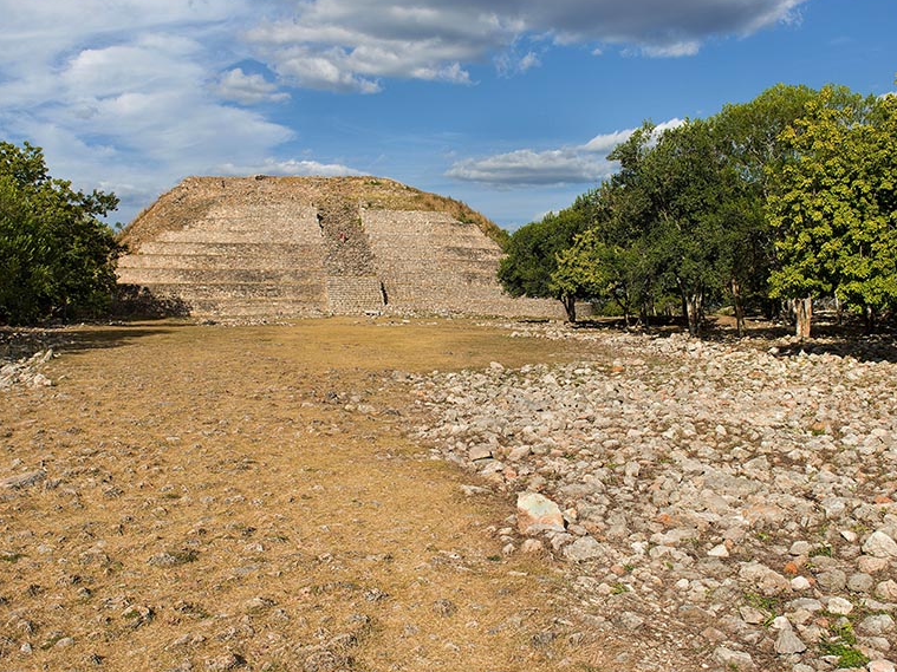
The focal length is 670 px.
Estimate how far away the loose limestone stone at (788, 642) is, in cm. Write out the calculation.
Edges: (774, 645), (805, 645)
Actual size ~ 26.9 cm
Apparent size = 805 - 774 = 31 px
Distance from the camera = focal length * actual size / apparent size = 670 * 26.9 / 31 = 581.4 cm
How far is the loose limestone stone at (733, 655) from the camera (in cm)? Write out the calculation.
Edges: (712, 653), (753, 663)
Actual size ~ 34.8 cm
Apparent size = sqrt((753 - 712)**2 + (663 - 653)**2) = 42 px
Distance from the camera = focal length * actual size / apparent size = 670 * 34.8 / 42 = 555.1 cm
